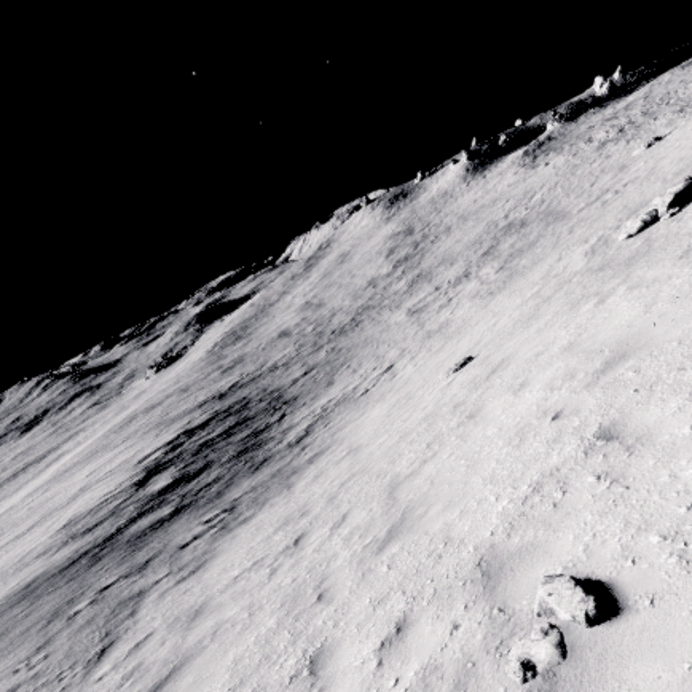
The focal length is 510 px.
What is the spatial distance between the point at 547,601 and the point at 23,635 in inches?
524

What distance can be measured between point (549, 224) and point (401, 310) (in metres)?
11.1

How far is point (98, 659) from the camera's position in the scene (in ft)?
29.7

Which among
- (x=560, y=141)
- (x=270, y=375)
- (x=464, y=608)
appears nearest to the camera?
(x=464, y=608)

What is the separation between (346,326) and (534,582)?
3782 centimetres

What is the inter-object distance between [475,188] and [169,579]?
72243 millimetres

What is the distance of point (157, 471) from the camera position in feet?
75.5

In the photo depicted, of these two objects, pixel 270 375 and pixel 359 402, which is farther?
pixel 270 375

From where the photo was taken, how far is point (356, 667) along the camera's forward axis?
521 cm

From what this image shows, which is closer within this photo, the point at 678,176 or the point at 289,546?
the point at 289,546

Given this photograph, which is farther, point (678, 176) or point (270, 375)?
point (270, 375)

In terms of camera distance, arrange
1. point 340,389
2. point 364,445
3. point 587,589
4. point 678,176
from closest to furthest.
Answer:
point 587,589 < point 364,445 < point 678,176 < point 340,389

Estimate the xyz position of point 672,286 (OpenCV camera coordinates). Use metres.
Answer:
(5.52, -1.03, 9.33)

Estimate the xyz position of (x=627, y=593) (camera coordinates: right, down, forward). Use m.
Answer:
(2.01, 1.79, 3.95)

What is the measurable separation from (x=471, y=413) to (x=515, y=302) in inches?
382

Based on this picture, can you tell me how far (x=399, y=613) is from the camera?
18.4 feet

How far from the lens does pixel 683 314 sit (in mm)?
7885

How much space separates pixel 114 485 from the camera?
23.9m

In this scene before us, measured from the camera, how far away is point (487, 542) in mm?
5764

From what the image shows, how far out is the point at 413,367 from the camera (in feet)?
67.6

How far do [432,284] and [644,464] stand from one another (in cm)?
3621

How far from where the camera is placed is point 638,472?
516 centimetres

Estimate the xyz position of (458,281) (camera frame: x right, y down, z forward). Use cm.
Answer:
(758, -447, 3612)
